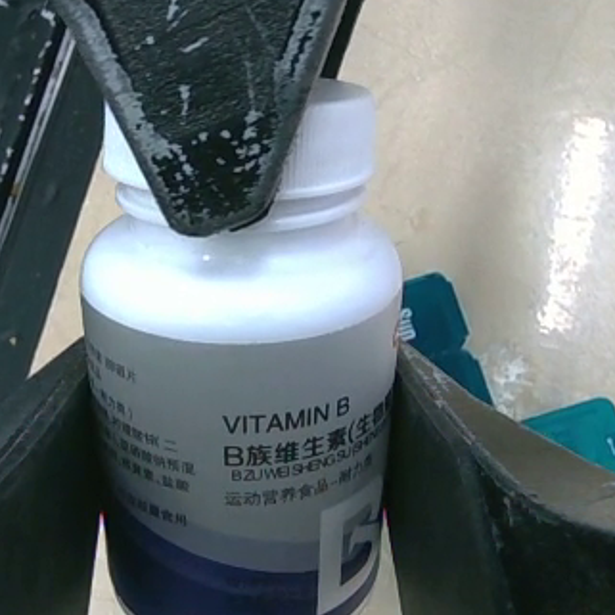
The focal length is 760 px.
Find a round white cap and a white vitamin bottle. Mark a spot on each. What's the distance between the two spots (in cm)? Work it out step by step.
Round white cap: at (334, 146), depth ≈ 9.9 cm
White vitamin bottle: at (244, 345), depth ≈ 9.8 cm
Offset in the image plane ≈ 2.9 cm
Depth offset = 9.9 - 9.8 = 0.1 cm
Total distance = √(offset in the image plane² + depth offset²) = √(2.9² + 0.1²) = 2.9 cm
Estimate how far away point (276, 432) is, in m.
0.103
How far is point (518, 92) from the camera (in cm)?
30.4
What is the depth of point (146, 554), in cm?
11.5
